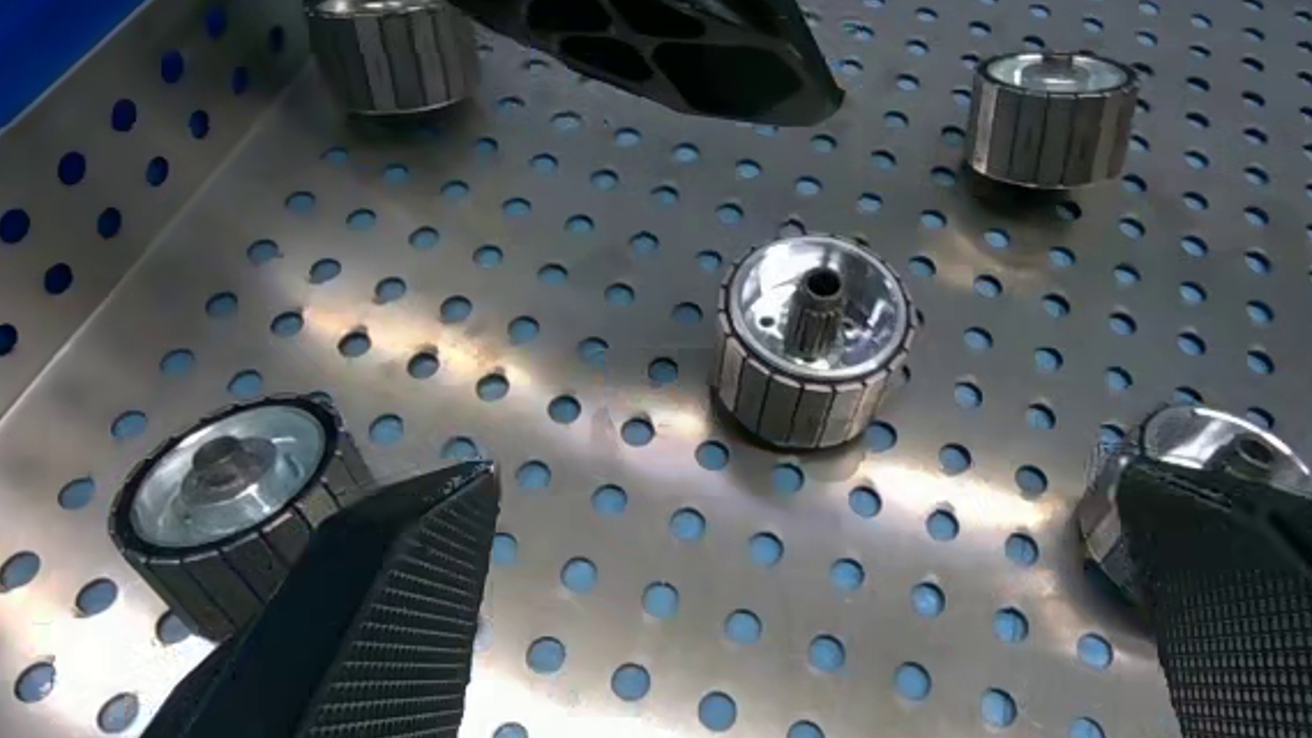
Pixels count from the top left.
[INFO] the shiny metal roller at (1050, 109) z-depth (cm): 20.3
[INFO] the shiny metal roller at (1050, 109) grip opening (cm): 3.5
